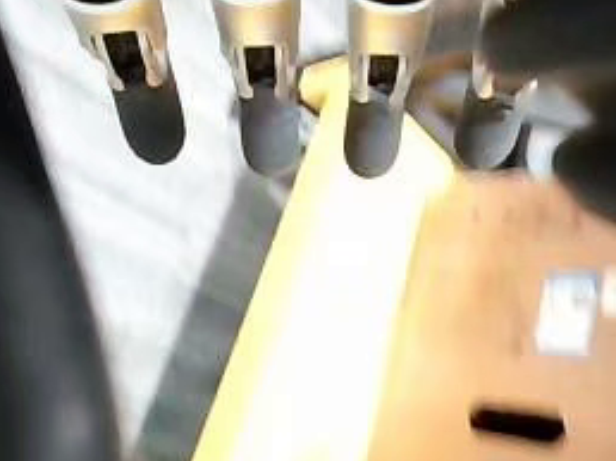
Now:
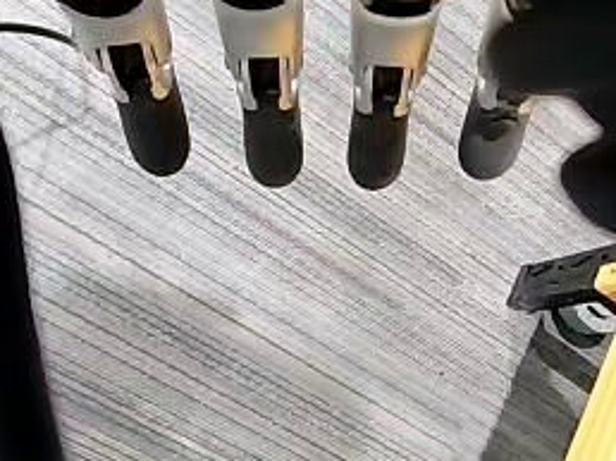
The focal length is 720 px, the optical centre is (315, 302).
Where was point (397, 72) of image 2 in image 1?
on the gripper
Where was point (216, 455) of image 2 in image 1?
out of view
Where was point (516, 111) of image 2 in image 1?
on the gripper
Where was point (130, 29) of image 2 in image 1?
on the gripper
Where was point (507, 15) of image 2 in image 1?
on the gripper
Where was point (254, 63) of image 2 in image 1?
on the gripper
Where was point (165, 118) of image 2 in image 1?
on the gripper
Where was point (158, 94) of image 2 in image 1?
on the gripper
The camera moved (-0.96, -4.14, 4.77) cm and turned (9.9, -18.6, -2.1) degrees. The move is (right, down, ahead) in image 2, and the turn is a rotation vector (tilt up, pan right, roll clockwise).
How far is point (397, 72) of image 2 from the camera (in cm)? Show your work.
Same point in image 1: it moves with the camera, so can't triangulate
Estimated depth ≈ 15.0 cm
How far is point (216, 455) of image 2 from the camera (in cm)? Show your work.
Same point in image 1: out of view, so can't triangulate
Estimated depth ≈ 62.9 cm
